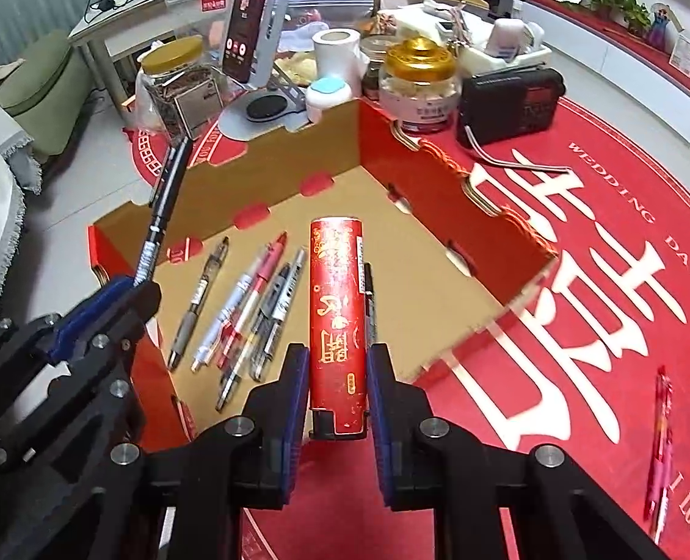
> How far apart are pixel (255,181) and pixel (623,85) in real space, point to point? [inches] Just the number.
69
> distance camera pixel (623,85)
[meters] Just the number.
1.18
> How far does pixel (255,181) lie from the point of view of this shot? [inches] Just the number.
14
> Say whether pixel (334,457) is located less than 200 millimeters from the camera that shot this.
No.
